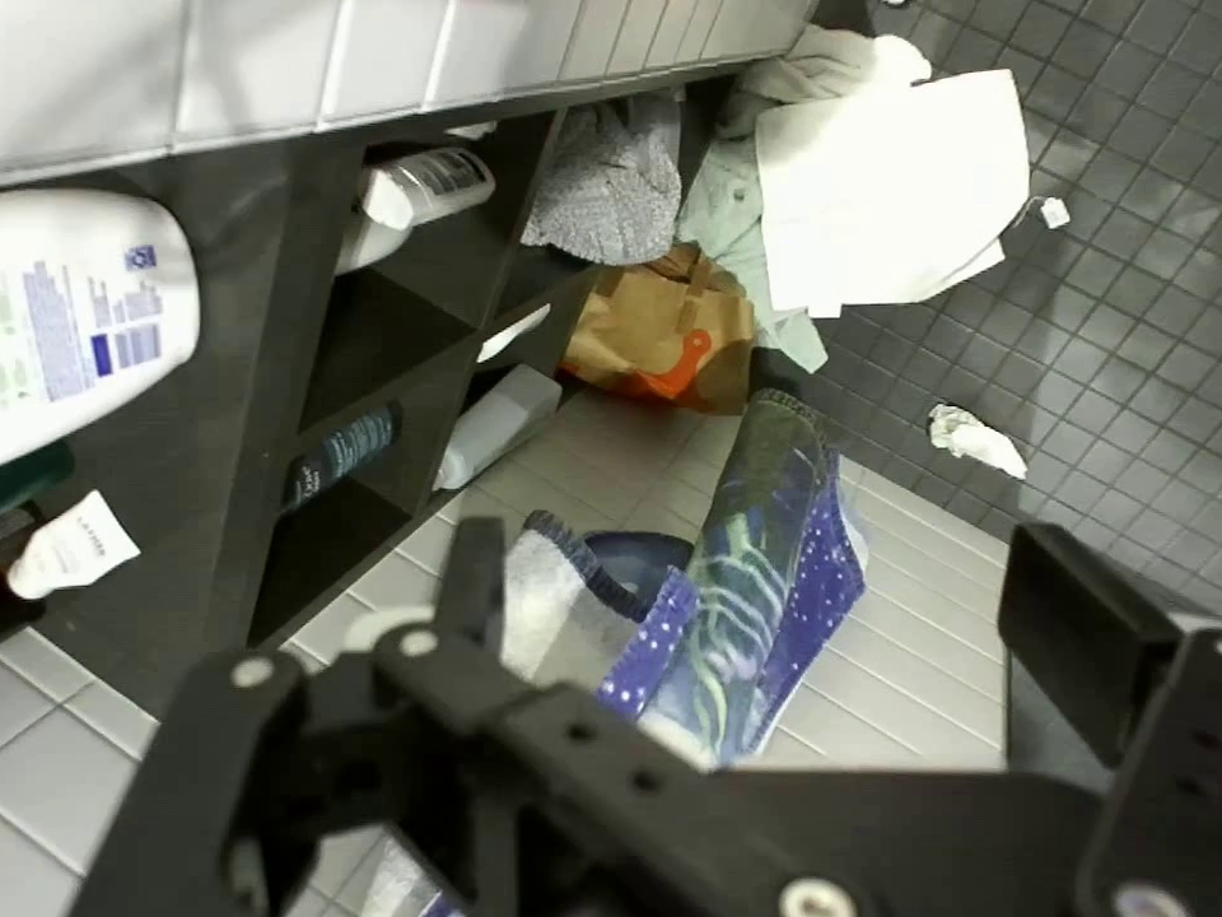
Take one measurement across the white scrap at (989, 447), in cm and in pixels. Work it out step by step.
Actual size ≈ 14.7 cm
Opposite edges: (930, 418), (1026, 466)
Apparent size = sqrt((1026 - 930)^2 + (466 - 418)^2) = 107 px
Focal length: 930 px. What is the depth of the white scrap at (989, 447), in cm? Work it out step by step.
Distance = focal length * actual size / apparent size = 930 * 14.7 / 107 = 127.8 cm
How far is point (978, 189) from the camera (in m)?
1.162
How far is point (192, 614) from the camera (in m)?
0.591
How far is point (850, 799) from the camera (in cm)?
9.2
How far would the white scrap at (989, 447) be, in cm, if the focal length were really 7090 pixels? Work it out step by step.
Distance = focal length * actual size / apparent size = 7090 * 14.7 / 107 = 974.0 cm
